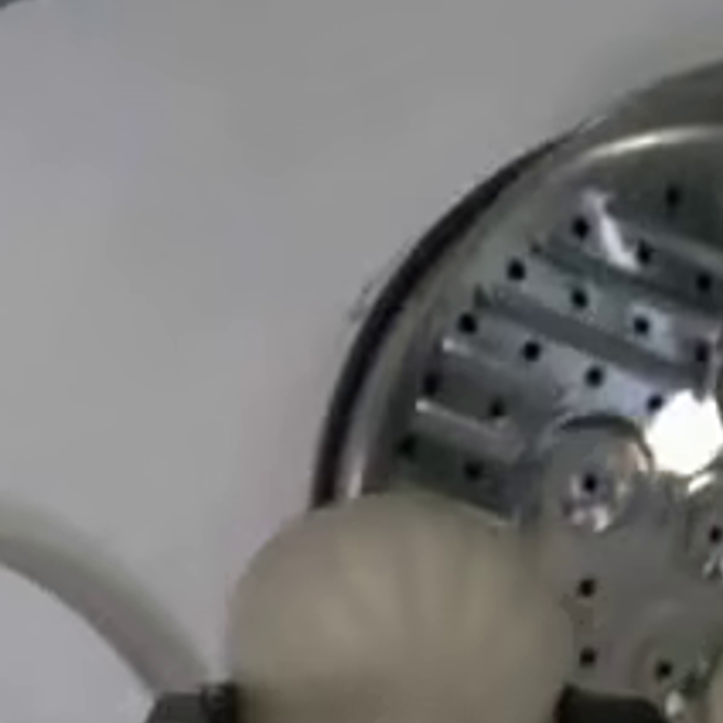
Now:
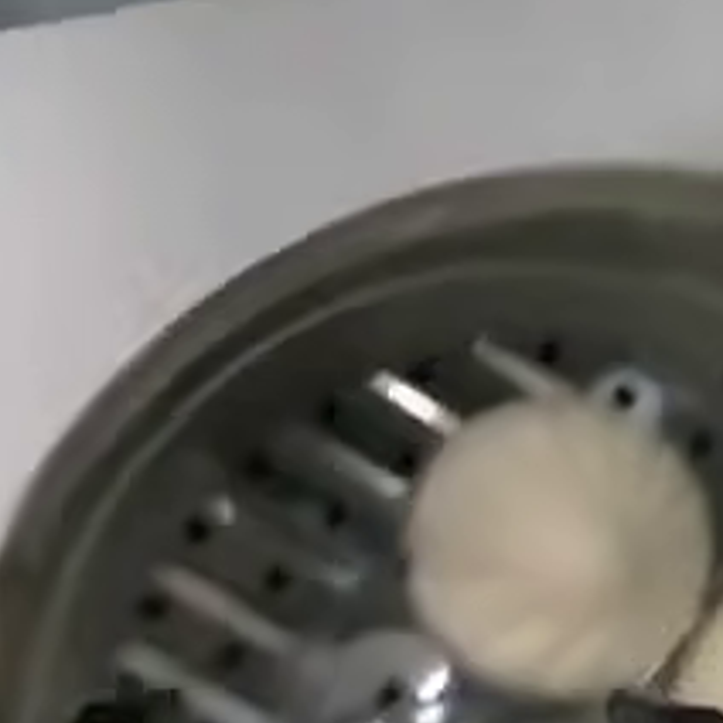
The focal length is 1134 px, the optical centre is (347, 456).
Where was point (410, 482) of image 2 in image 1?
[585, 312]
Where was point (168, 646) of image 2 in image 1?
[421, 472]
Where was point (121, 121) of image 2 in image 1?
[204, 46]
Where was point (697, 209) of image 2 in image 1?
out of view
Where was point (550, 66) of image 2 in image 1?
out of view
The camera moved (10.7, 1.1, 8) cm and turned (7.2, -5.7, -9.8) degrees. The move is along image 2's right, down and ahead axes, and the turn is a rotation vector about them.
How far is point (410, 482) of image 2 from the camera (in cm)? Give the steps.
Same point in image 1: (585, 312)
Lens distortion: small
With the camera's turn undone = (585, 312) rotated by (-7.2, 5.7, 9.8) degrees = (713, 506)
Parallax in x = 713 - 410 = 303 px
Pixels from centre = 713 - 347 = 366 px
Depth = (focal length * move right - pixels from centre * move ahead) / parallax = (1134 * 10.7 - 366 * 8) / 303 = (12133.8 - 2928) / 303 = 9205.8 / 303 = 30.4 cm
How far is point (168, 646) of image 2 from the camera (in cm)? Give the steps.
Same point in image 1: (421, 472)
Lens distortion: small
With the camera's turn undone = (421, 472) rotated by (-7.2, 5.7, 9.8) degrees = (520, 638)
Parallax in x = 520 - 168 = 352 px
Pixels from centre = 520 - 347 = 173 px
Depth = (focal length * move right - pixels from centre * move ahead) / parallax = (1134 * 10.7 - 173 * 8) / 352 = (12133.8 - 1384) / 352 = 10749.8 / 352 = 30.5 cm
